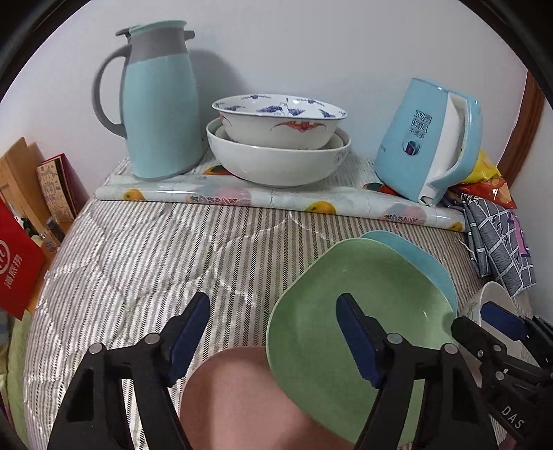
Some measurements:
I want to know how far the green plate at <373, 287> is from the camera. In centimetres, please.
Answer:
I'd estimate 15.7 cm.
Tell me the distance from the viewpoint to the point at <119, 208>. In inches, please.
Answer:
Around 9.4 in.
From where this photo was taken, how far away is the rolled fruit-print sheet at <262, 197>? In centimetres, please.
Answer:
I'd estimate 24.2 cm.
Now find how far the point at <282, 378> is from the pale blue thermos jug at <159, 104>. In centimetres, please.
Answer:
It's about 30.8 cm.
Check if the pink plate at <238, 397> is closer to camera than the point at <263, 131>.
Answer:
yep
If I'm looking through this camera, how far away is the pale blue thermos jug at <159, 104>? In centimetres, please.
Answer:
Estimated at 20.1 cm.
